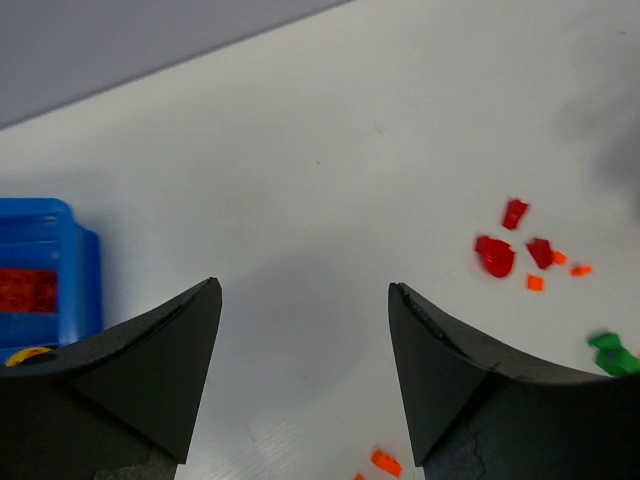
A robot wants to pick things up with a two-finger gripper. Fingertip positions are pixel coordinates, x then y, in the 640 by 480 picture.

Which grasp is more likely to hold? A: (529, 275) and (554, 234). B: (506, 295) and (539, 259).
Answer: A

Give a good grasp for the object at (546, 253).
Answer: [[527, 266], [547, 235]]

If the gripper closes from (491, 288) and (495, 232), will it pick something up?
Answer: Yes

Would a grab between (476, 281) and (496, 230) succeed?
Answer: Yes

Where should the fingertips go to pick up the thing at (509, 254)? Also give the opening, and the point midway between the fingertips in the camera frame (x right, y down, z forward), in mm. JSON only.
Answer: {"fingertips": [[467, 249], [517, 269]], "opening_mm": 67, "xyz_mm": [190, 19, 424]}

